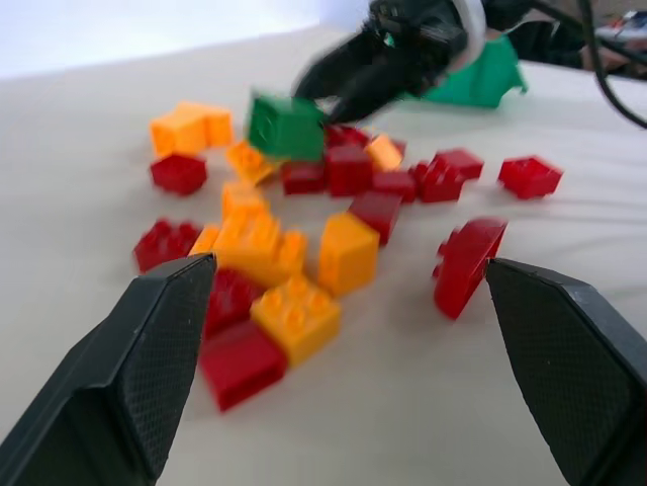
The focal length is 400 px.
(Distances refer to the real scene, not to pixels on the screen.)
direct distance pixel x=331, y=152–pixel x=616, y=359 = 0.25 meters.
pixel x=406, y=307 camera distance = 0.21 meters.
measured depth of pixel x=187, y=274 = 0.08 meters.
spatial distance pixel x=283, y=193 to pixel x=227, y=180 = 0.05 meters.
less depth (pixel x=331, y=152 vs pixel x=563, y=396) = Pixel x=563, y=396.
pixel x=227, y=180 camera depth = 0.31 meters.
